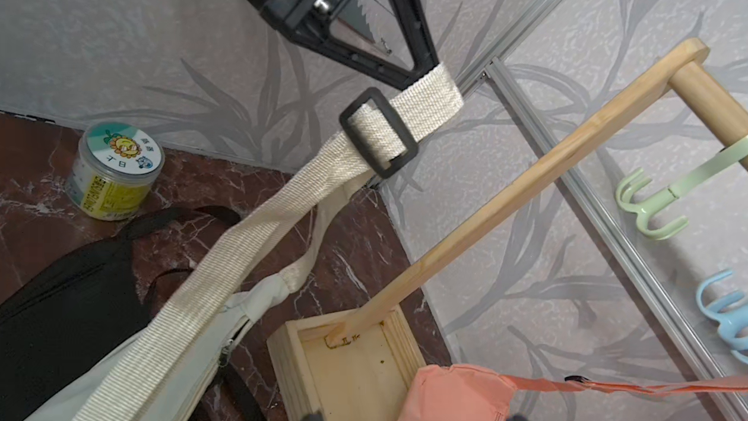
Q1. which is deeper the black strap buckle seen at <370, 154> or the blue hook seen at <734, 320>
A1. blue hook

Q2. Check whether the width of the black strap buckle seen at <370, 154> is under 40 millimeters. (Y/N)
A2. Y

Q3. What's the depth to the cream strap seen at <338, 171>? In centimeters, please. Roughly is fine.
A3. 20

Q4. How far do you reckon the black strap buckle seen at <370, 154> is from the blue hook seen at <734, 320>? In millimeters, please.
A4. 353

